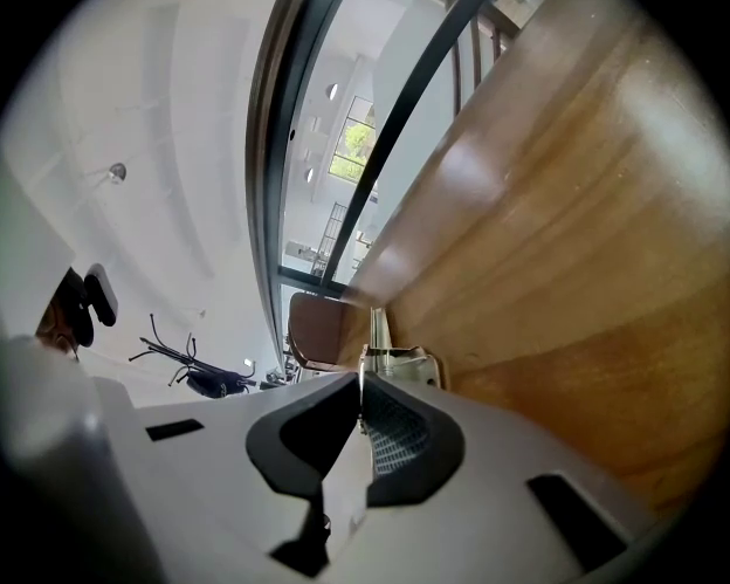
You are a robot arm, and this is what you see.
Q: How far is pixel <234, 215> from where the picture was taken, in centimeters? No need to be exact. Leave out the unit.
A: 359
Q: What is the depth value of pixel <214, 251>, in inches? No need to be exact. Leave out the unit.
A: 133
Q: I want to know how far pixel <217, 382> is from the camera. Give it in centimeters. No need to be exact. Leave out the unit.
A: 65
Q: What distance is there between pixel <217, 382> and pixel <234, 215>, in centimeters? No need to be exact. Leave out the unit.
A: 449
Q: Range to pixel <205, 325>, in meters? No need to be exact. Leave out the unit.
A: 3.49
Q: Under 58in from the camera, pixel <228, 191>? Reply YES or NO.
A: NO
